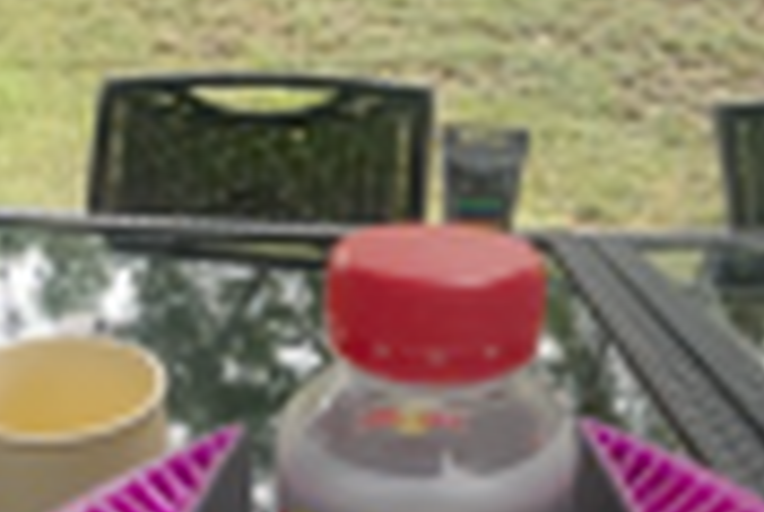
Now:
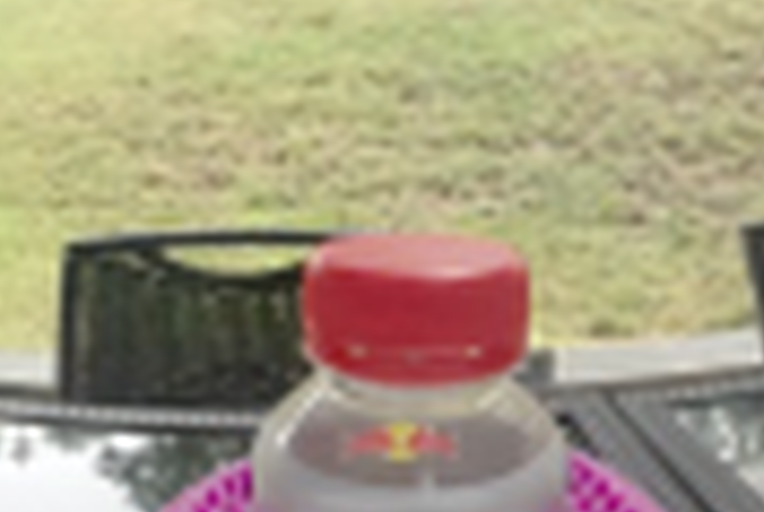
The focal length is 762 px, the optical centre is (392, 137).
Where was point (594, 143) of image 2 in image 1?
[595, 39]
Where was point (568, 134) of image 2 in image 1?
[571, 28]
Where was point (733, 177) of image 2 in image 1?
[728, 86]
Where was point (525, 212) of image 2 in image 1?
[523, 98]
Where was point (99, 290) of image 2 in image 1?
[131, 125]
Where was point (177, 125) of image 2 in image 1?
out of view
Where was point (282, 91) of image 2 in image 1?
out of view
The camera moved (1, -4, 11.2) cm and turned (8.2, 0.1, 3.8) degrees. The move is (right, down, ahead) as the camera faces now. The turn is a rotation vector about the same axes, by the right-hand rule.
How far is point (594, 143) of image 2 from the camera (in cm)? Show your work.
Match in image 1: (595, 39)
Lens distortion: small
Without the rotation = (595, 39) rotated by (-8.2, -0.1, -3.8) degrees = (588, 135)
Disparity in y = 135 - 143 = -8 px, too small to triangulate
Estimated depth ≈ 332.9 cm
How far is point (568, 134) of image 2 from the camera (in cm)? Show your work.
Match in image 1: (571, 28)
Lens distortion: small
Without the rotation = (571, 28) rotated by (-8.2, -0.1, -3.8) degrees = (564, 126)
Disparity in y = 126 - 134 = -8 px, too small to triangulate
Estimated depth ≈ 336.5 cm
